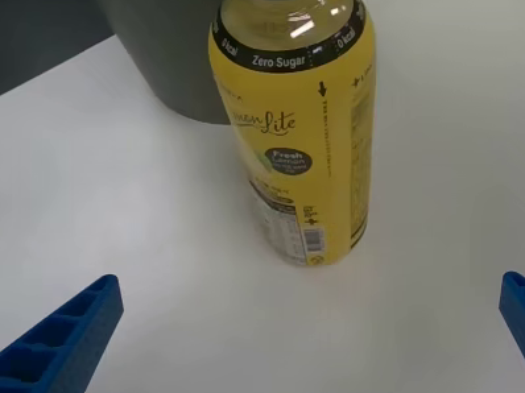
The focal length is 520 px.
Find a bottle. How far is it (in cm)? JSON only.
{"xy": [296, 66], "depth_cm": 17.0}
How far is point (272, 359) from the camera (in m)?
0.275
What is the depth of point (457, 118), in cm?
35.9
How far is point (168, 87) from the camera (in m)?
0.345
